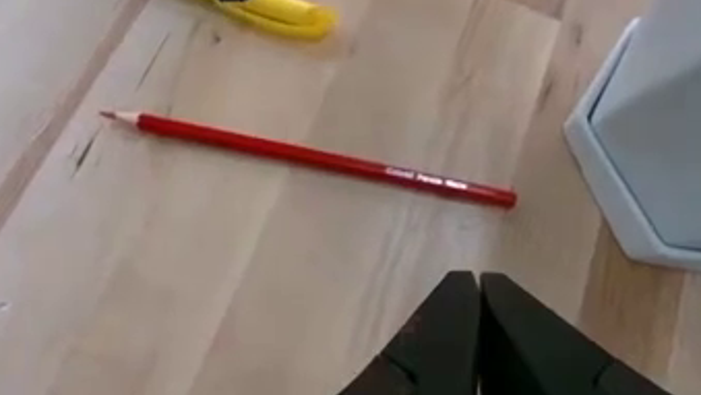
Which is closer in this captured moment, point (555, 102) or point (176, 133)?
point (176, 133)

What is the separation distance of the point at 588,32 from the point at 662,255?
0.401ft

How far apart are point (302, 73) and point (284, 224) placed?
0.230ft

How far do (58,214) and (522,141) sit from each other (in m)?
0.193

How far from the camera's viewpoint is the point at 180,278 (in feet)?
0.858

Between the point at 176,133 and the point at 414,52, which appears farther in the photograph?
the point at 414,52

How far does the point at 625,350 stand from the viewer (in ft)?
0.885

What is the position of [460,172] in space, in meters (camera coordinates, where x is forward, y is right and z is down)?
(0.290, 0.048, -0.011)

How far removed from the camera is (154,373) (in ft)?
0.816

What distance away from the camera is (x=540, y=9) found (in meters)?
0.327

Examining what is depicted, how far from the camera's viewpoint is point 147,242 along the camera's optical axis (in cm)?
26.5

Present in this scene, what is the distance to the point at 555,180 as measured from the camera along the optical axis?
11.55 inches

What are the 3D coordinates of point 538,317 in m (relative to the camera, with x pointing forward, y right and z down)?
(0.086, 0.025, 0.016)

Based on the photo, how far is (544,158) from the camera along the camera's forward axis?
11.70 inches

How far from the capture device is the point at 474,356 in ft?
0.246

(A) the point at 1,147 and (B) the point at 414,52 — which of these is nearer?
(A) the point at 1,147

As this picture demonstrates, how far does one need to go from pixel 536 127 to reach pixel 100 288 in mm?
194

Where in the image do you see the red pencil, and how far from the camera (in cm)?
(309, 154), 28.1 cm
